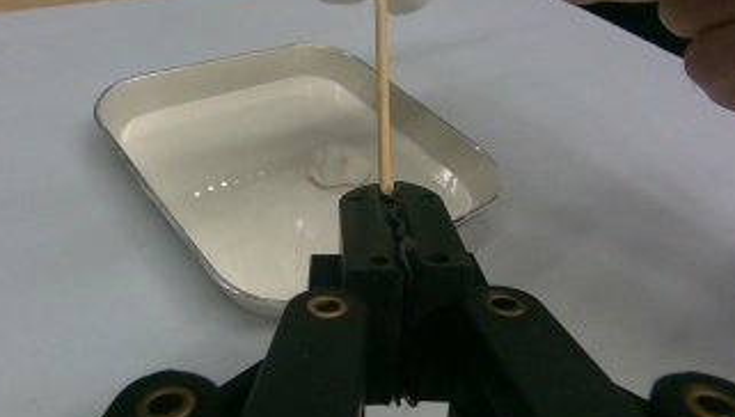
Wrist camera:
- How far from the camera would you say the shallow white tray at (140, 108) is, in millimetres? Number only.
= 237
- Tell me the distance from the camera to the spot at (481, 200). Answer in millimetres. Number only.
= 243
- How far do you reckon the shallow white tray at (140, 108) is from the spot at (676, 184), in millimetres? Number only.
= 305
